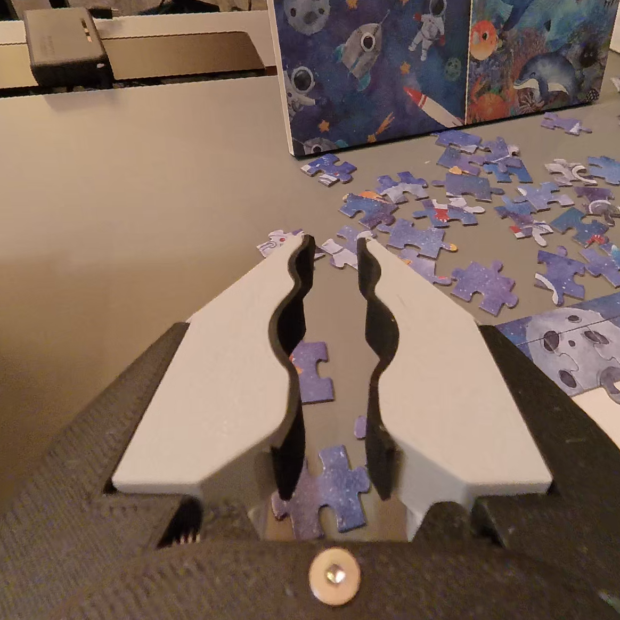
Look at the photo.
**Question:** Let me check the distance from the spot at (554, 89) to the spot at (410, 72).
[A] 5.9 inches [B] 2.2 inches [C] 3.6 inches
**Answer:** A

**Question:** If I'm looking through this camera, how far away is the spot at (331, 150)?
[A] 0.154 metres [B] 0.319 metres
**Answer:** B

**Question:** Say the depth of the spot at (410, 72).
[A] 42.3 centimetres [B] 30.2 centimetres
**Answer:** B

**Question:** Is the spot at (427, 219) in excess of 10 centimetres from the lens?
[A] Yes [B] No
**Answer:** A

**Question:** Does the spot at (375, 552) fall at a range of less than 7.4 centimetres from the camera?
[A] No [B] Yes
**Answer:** B

